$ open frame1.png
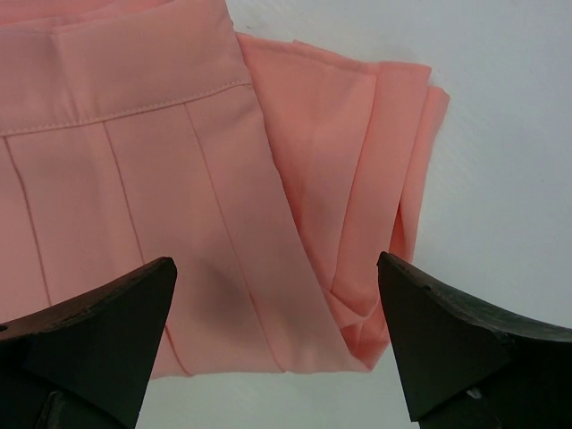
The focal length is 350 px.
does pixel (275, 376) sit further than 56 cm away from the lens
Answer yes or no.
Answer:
No.
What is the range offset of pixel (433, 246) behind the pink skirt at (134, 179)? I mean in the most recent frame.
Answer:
Pixel (433, 246) is farther by 4.5 cm.
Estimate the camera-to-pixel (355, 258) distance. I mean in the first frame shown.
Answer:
Its depth is about 21.3 cm.
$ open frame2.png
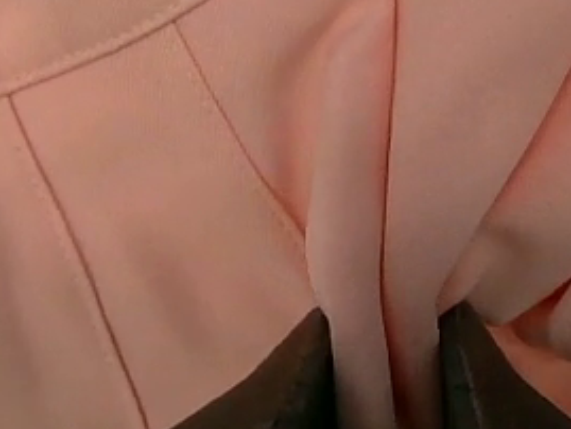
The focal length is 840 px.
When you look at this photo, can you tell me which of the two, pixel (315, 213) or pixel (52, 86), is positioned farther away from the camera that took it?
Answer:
Looks like pixel (52, 86).
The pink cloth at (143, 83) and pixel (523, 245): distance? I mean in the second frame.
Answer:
Somewhere around 8.2 cm.
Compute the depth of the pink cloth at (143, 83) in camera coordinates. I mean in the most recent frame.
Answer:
17.4 cm.
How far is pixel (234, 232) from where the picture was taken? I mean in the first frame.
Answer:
Close to 19.4 cm.
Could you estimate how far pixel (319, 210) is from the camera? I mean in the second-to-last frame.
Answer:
Pixel (319, 210) sits about 20.7 cm away.
